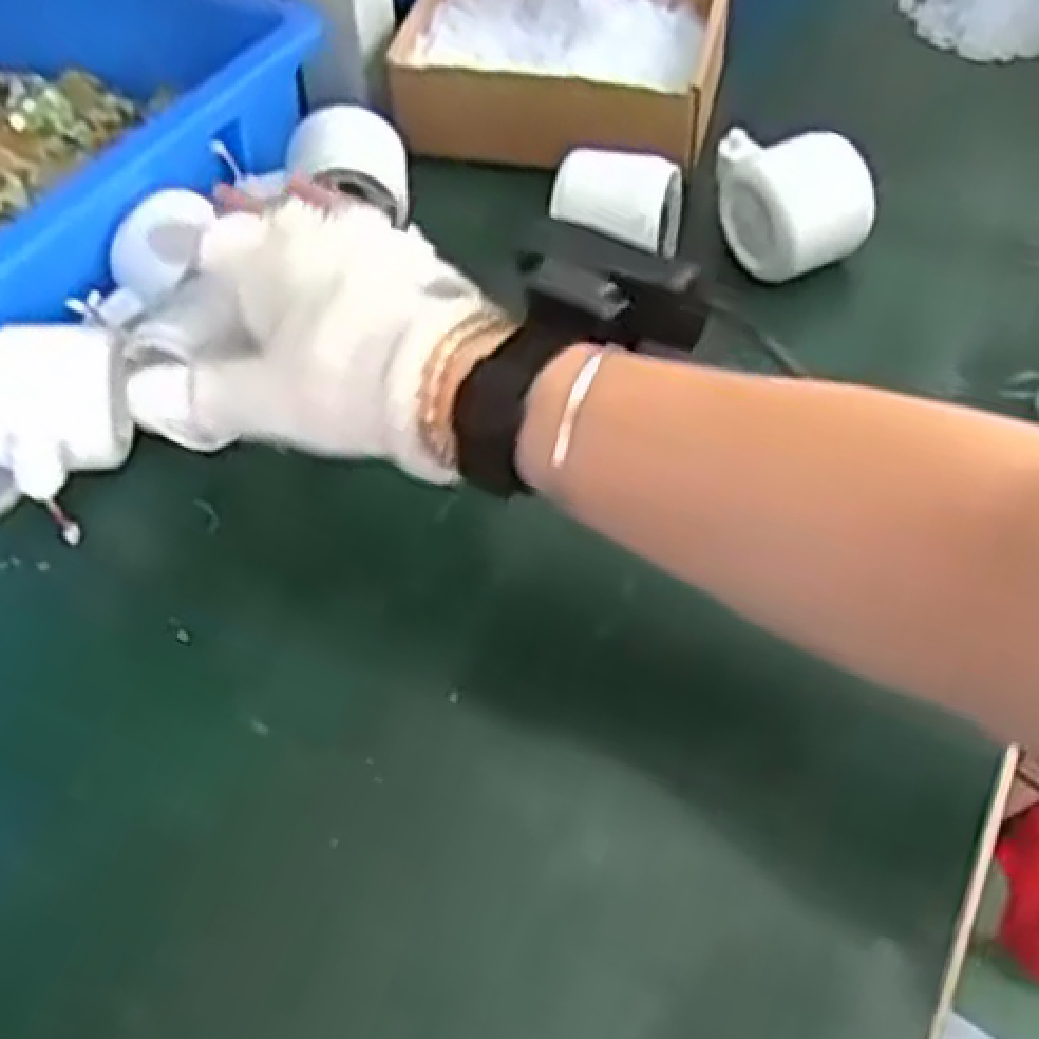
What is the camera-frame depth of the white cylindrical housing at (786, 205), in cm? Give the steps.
Edge pixels: (716, 201), (875, 201)
True size across the line of sight ≈ 7.5 cm
Size in the image = 875 − 716 = 159 px
Focal length ≈ 1350 px
Distance from the camera = focal length × true size / size in the image = 1350 × 7.5 / 159 = 63.7 cm
